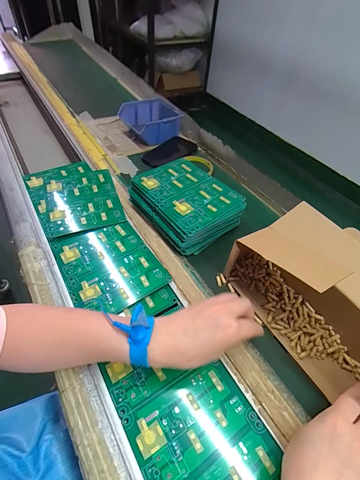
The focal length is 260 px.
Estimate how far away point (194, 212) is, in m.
0.450
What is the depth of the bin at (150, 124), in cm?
68.5
